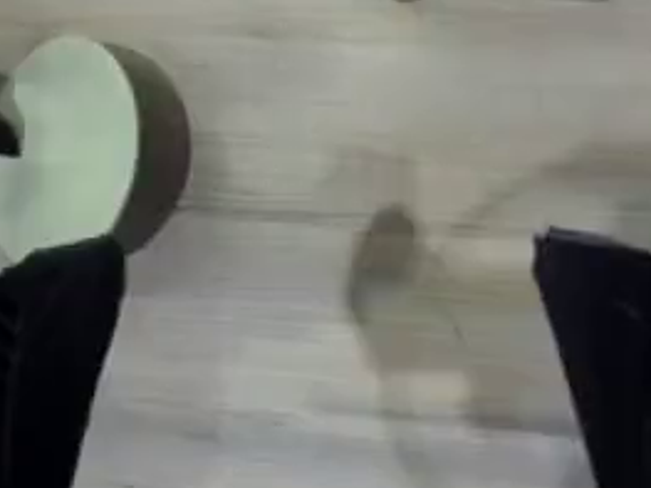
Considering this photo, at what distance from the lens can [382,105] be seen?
0.434m

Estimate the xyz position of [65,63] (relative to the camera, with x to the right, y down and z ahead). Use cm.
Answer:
(-12.7, -8.9, 43.8)

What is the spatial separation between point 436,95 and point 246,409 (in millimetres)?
179

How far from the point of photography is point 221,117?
44.8cm

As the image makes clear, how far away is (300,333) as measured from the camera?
44.4cm

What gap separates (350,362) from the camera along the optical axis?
44.0 cm

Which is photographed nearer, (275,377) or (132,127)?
(132,127)

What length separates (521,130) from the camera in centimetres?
42.2

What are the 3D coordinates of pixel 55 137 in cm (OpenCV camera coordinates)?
(-13.1, -5.2, 43.7)

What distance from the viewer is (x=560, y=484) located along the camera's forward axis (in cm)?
42.4

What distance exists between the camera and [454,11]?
1.398 ft

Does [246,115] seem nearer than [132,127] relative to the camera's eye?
No

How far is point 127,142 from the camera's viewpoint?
413mm

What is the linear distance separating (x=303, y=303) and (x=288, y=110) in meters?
0.095

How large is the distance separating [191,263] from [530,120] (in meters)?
0.179

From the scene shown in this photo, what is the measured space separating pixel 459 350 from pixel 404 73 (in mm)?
134

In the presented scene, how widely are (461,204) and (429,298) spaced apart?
47 mm

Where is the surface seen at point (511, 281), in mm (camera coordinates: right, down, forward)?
(87, 17, 425)

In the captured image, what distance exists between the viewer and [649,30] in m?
0.411

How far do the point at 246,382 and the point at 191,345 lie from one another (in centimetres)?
3.3
